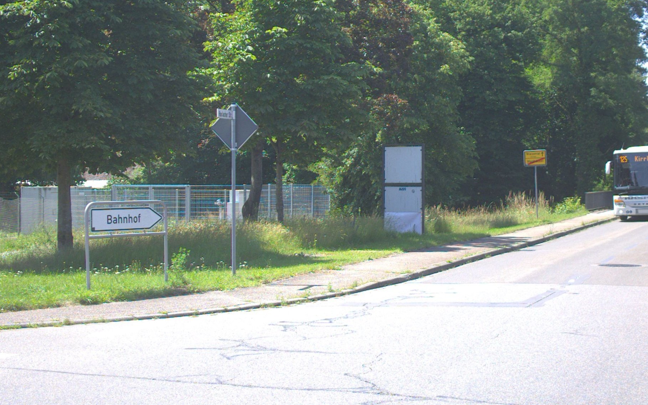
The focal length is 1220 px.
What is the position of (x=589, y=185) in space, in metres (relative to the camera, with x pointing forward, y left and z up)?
(74.90, -16.28, 1.04)

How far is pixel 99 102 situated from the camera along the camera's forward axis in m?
23.3

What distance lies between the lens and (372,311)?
625 inches

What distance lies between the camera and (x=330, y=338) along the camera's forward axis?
1261 cm

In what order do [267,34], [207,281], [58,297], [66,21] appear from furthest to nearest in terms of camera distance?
[267,34], [66,21], [207,281], [58,297]

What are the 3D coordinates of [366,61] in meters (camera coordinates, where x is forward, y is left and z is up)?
(33.52, -1.17, 3.85)

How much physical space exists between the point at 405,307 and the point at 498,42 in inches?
2252

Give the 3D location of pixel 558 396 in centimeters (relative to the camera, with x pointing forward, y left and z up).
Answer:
(887, -170, -140)

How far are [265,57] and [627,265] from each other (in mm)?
9814

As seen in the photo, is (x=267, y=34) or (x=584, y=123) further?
(x=584, y=123)

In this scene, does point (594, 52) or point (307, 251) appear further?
point (594, 52)

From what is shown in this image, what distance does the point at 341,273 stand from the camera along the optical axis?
21215mm

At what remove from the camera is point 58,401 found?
29.0 feet

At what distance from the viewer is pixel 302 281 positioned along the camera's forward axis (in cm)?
1998

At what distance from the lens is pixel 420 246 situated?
93.9ft

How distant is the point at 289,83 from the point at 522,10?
142 ft

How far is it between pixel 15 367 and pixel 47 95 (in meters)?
15.2

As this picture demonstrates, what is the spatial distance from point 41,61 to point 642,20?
5256 centimetres

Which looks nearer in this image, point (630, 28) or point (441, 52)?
point (441, 52)

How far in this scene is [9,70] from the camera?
2429 cm

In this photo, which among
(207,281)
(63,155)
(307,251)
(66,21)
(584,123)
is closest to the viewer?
(207,281)

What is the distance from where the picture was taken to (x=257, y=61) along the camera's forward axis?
2844 centimetres

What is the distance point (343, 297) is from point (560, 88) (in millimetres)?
62453
